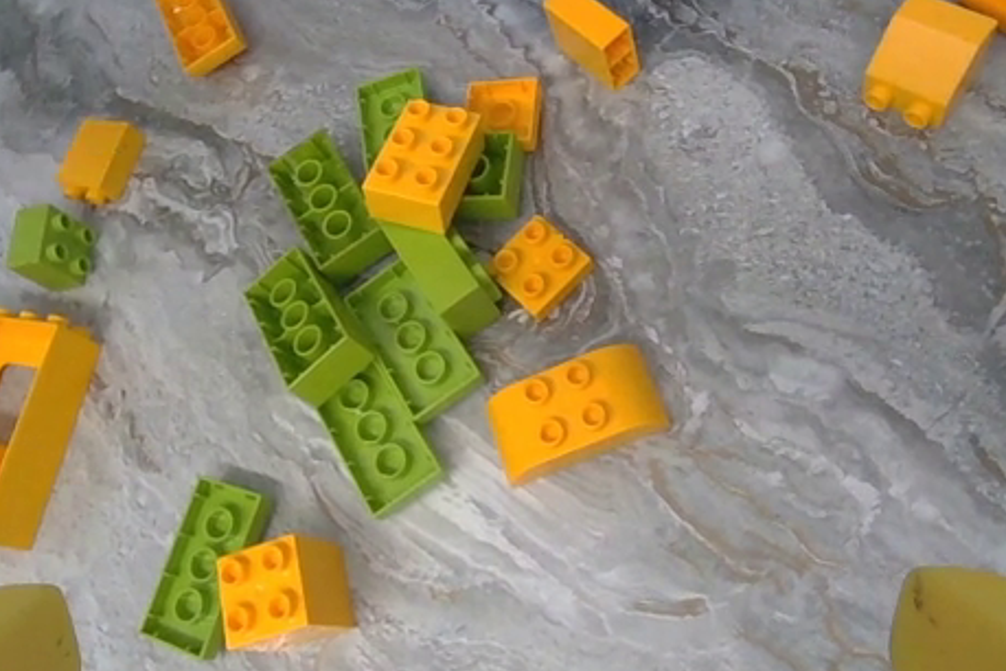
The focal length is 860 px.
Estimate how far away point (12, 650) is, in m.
0.083
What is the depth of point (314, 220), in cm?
37.1
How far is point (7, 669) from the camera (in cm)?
8.2
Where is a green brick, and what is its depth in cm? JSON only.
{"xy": [224, 520], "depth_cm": 34.3}
